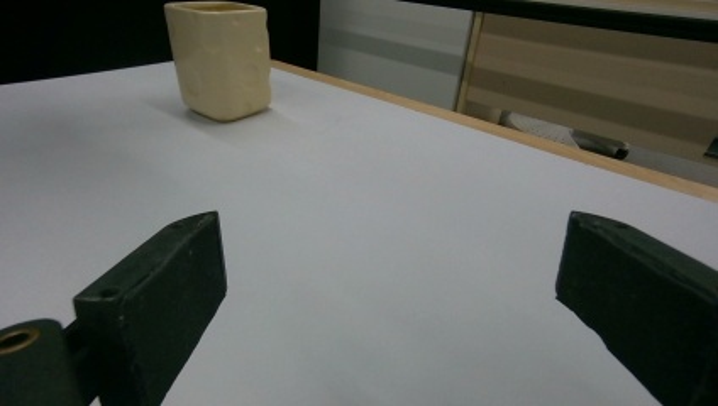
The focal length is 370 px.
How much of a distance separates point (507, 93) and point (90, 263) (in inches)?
58.24

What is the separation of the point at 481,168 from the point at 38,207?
356 mm

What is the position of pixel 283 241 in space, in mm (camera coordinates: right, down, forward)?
(-49, 25, 243)

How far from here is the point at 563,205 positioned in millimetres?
302

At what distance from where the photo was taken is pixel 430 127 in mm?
428

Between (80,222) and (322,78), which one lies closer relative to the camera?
(80,222)

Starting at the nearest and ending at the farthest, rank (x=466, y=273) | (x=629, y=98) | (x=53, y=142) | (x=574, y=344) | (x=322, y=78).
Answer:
(x=574, y=344)
(x=466, y=273)
(x=53, y=142)
(x=322, y=78)
(x=629, y=98)

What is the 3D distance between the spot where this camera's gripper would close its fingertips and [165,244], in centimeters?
6.1

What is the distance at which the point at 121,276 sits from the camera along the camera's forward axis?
0.209 ft

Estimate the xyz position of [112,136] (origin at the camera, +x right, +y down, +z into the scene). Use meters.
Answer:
(-0.241, -0.065, 0.358)

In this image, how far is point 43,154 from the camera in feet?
1.042

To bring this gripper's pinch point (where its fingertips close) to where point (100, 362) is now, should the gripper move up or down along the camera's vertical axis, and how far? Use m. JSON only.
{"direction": "down", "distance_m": 0.020}

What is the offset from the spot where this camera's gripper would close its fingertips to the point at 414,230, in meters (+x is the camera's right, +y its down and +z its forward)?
(0.031, 0.014, 0.149)

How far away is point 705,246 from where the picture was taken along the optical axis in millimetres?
266

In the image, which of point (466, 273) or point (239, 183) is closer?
point (466, 273)

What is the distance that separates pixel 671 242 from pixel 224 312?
0.310 m

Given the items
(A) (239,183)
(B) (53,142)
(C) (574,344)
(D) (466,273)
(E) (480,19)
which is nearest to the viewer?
(C) (574,344)

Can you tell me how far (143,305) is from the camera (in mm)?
62

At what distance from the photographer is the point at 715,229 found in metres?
0.287

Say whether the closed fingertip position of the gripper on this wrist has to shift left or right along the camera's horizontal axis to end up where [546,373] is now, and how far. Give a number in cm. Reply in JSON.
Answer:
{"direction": "right", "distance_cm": 8.0}

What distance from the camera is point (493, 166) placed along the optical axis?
0.353 meters

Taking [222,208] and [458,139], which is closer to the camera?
[222,208]

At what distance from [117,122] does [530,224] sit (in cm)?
41.1

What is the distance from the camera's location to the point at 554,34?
4.048 ft

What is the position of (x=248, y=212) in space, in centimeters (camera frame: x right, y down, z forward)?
(-8.0, 0.7, 26.7)

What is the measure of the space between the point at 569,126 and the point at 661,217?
1.195m

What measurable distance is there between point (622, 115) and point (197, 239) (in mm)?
1492
